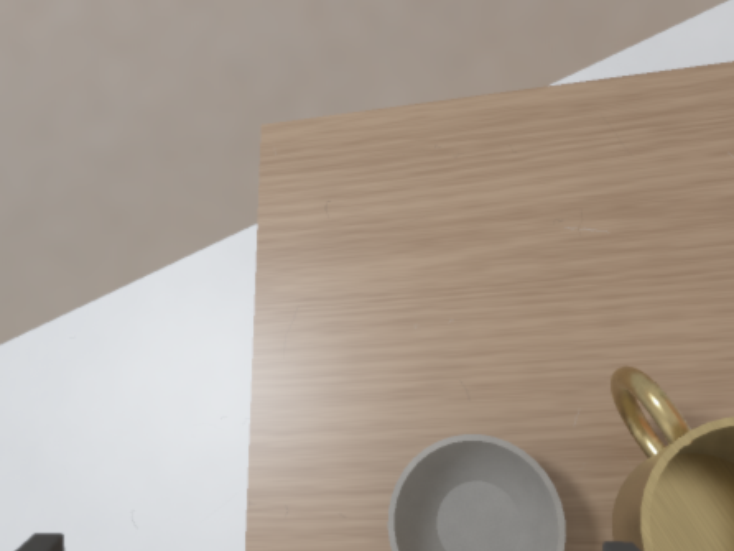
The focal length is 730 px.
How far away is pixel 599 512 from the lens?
1.171 ft

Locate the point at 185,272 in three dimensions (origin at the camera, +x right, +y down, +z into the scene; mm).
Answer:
(-113, -2, 451)

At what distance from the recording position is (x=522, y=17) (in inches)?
34.14

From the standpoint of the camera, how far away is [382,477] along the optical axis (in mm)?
384

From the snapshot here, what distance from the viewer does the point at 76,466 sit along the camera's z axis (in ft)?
1.39

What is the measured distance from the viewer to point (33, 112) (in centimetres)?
70.6

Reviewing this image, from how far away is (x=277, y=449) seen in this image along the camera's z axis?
40.0 centimetres

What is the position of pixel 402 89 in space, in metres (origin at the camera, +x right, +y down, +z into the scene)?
(0.044, -0.231, 0.902)

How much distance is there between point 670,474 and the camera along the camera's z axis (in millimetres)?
352

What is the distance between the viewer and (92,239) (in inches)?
36.64
